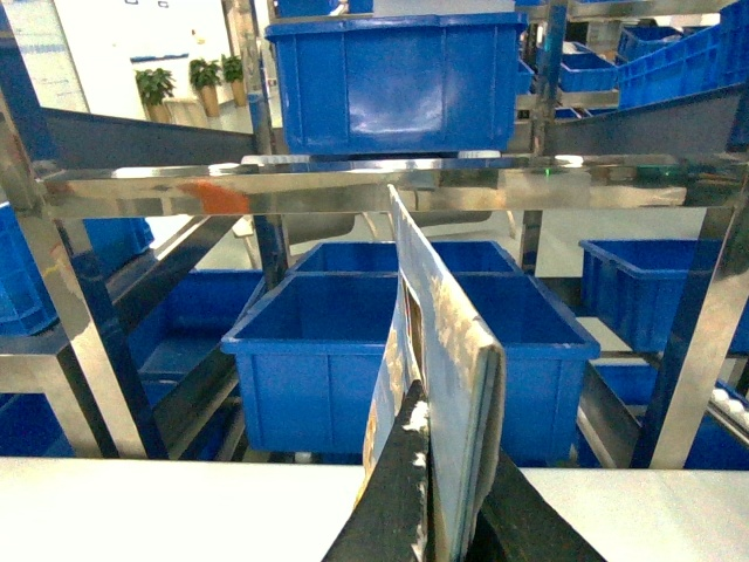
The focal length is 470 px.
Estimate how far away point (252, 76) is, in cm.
101.2
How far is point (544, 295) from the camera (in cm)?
75.9
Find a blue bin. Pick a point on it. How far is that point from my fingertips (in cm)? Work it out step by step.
Where the fingertips would meet: pixel (426, 398), depth ≈ 10.0 cm
Blue bin: pixel (440, 73), depth ≈ 63.1 cm
Forward = object depth - fingertip depth = 63.1 - 10.0 = 53.1 cm
Right of the fingertips ≈ 6.5 cm
Down from the fingertips ≈ -31.6 cm
Straight-line distance = √(forward² + right² + down²) = √(53.1² + 6.5² + (-31.6)²) = 62.1 cm
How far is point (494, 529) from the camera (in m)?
0.06
